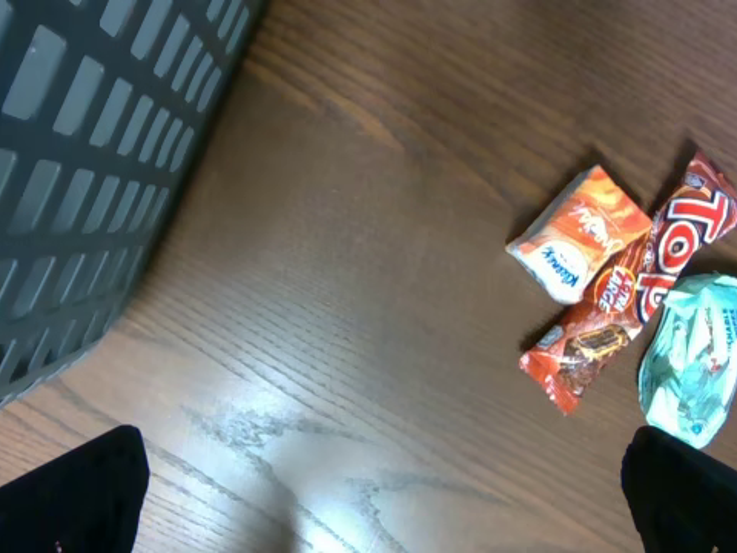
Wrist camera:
**How wide do my fingers need to spread to hold the orange snack packet seen at 591,221 in cm?**
about 4.8 cm

**Which one is closer up, the orange snack packet seen at 591,221 or the grey basket?**
the grey basket

**how big is the orange snack packet seen at 591,221 lengthwise
[cm]**
about 7.2 cm

